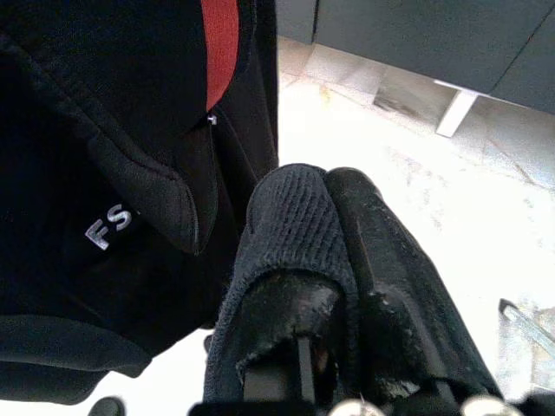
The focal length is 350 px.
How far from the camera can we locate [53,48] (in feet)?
0.33

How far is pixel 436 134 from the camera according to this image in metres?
0.90

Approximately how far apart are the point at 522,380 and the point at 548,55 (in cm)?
56.6

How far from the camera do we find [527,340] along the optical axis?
2.177ft

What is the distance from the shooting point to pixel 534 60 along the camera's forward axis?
1.942ft

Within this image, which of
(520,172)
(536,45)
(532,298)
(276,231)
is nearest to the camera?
(276,231)

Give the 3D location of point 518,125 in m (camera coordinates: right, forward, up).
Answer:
(0.622, 0.899, 0.200)

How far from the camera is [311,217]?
0.209 feet

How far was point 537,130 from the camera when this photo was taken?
890 mm

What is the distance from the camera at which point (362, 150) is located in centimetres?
88.6

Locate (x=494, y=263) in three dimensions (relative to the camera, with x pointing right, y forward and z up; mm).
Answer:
(463, 742, -128)

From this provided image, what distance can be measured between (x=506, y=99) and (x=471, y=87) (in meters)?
0.07

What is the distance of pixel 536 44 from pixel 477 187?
1.118 ft

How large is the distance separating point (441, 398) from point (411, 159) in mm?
872

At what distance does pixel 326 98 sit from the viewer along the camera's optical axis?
3.187 ft

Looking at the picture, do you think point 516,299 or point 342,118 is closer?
point 516,299

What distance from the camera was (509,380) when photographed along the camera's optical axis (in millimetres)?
632

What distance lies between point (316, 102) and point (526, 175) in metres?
0.55

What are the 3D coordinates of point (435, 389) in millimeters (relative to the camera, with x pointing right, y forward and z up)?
(29, 64, -34)

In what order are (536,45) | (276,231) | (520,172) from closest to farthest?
(276,231) < (536,45) < (520,172)

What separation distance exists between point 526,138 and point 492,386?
3.366 feet

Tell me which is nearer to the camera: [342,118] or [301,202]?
[301,202]

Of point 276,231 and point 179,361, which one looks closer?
point 276,231
